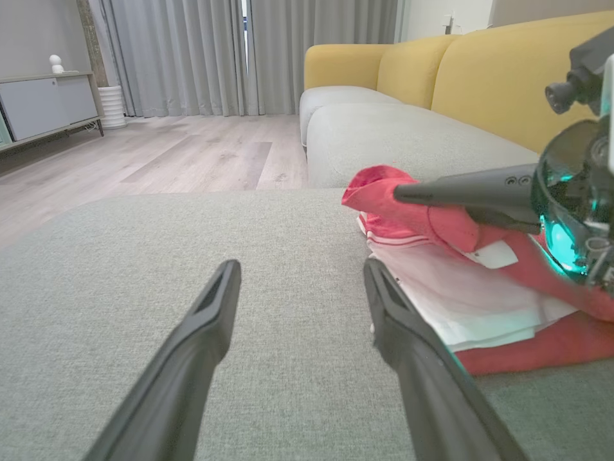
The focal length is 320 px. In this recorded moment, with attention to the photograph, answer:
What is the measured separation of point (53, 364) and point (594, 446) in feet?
1.05

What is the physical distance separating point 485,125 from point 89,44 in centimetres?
320.0

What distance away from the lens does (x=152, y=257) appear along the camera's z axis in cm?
29.4

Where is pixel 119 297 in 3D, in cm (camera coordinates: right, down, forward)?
(-15.1, 5.4, 24.5)

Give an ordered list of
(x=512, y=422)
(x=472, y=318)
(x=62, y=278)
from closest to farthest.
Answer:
(x=512, y=422)
(x=472, y=318)
(x=62, y=278)

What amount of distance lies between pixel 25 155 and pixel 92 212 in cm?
238.8

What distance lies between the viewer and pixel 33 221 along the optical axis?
3.930 ft

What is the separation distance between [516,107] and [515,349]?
39.41 inches

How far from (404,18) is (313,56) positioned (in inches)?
42.35

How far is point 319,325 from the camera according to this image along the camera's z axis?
218mm

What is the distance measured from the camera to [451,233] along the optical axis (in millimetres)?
195

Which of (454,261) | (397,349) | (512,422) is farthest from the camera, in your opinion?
(454,261)

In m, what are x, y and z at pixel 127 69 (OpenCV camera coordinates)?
(-1.942, -1.741, 3.361)

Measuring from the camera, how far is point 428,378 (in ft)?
0.21

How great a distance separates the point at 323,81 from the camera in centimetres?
265.8

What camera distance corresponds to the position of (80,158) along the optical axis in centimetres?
202.8

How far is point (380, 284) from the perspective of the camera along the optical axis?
0.296 ft

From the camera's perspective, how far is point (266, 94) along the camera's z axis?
139.24 inches

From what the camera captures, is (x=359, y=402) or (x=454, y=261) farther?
(x=454, y=261)

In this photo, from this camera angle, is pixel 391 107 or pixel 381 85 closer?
pixel 391 107

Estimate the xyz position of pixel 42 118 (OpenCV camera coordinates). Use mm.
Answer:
(-1705, -724, 1955)

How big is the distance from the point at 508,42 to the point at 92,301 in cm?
130.0

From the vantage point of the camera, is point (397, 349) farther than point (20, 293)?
No
